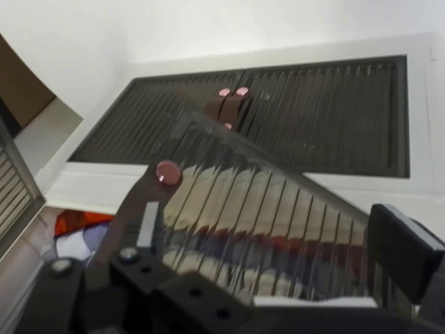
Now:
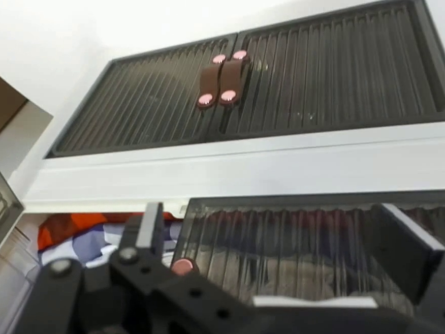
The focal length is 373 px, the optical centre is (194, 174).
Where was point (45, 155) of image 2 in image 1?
[69, 158]
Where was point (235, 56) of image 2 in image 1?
[238, 91]
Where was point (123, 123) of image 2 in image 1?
[137, 138]
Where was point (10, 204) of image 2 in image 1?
[35, 197]
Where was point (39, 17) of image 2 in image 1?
[78, 30]
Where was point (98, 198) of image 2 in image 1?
[107, 202]
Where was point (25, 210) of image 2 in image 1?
[46, 203]
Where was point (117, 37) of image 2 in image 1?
[143, 56]
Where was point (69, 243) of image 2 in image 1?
[80, 233]
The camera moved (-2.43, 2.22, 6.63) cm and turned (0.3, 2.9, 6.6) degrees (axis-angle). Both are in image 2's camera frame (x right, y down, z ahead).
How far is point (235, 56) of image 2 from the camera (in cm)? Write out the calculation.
In image 1: (238, 91)
Lens distortion: small
With the camera's turn undone = (238, 91) rotated by (-0.3, -2.9, -6.6) degrees = (209, 90)
Disparity in y = 90 - 56 = 34 px
Pixels from centre = 90 - 174 = -84 px
Depth = (focal length × move down - pixels from centre × move ahead) / disparity = (373 × 2.22 - (-84) × 6.63) / 34 = (828.06 - (-556.92)) / 34 = 1384.98 / 34 = 40.7 cm
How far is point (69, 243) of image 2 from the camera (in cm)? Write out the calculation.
In image 1: (80, 233)
Lens distortion: small
With the camera's turn undone = (80, 233) rotated by (-0.3, -2.9, -6.6) degrees = (67, 250)
Disparity in y = 250 - 243 = 7 px, too small to triangulate
Depth by eye ≈ 41.6 cm
